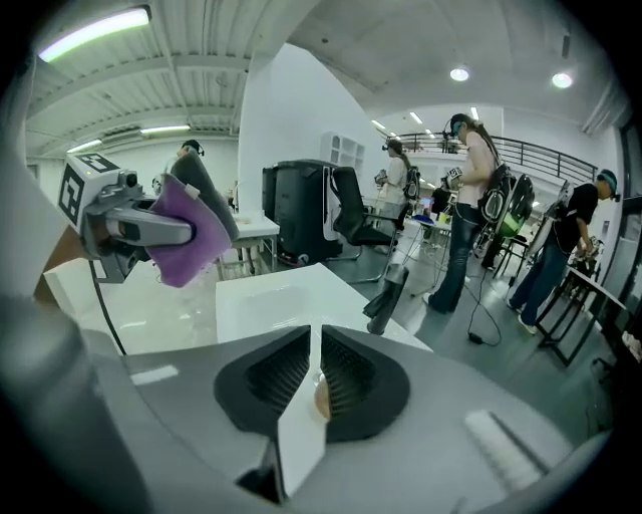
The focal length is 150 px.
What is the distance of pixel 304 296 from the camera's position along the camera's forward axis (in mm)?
474

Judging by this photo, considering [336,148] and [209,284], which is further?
[336,148]

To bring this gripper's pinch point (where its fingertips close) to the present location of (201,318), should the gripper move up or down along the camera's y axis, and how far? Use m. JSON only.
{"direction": "down", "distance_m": 0.554}

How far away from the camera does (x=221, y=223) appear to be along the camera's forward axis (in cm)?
16.1

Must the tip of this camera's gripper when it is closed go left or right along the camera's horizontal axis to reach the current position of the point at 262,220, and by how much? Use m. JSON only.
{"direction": "left", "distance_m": 0.461}

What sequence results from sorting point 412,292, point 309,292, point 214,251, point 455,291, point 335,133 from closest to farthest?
1. point 214,251
2. point 309,292
3. point 455,291
4. point 412,292
5. point 335,133

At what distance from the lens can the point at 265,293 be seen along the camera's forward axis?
18.01 inches

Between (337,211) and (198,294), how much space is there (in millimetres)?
1793

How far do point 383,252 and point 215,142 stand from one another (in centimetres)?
503.0

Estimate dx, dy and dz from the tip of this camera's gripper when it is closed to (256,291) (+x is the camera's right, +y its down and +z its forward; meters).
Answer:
(-0.183, 0.073, 0.352)

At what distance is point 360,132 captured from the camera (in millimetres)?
2802

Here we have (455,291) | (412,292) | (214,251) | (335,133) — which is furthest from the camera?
(335,133)

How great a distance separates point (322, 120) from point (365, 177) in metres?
1.534

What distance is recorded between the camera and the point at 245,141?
4.398ft

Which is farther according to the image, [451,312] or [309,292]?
[451,312]

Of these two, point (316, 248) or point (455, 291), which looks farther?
point (316, 248)

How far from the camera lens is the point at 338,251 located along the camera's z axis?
183.8cm

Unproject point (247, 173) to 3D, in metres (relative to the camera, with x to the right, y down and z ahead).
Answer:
(-0.755, -0.869, 1.484)

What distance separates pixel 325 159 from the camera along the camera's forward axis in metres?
2.589

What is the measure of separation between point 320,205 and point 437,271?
1880 millimetres

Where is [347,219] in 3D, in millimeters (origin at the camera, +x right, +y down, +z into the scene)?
(291, -302, 1367)

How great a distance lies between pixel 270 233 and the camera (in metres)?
1.081

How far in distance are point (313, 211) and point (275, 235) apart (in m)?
0.533

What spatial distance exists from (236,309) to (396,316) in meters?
1.130

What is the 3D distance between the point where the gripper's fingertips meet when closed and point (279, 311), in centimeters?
33.6

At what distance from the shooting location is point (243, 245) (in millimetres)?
1080

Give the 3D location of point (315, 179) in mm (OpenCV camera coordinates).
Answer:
(-4, -693, 1366)
